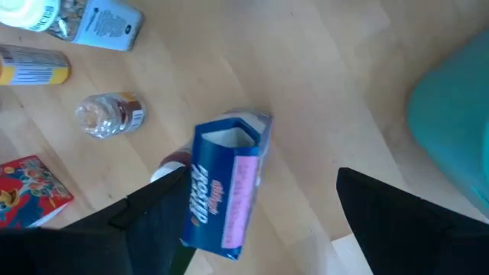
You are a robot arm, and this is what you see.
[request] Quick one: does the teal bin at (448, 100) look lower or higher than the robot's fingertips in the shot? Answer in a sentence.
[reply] In the shot, the teal bin at (448, 100) appears higher than the robot's fingertips.
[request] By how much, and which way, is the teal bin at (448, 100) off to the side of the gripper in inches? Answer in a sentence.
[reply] The TCP must translate sideways to align with the teal bin, by 4.7 inches right.
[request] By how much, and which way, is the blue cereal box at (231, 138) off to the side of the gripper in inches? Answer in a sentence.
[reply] The TCP must translate sideways to align with the blue cereal box, by 0.7 inches left.
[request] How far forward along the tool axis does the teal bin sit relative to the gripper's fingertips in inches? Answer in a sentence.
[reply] The axial distance from the jaws to the teal bin is 2.4 inches.
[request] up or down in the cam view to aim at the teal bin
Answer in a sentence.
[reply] To point right at the teal bin, the image-frame shift for the gripper is up.
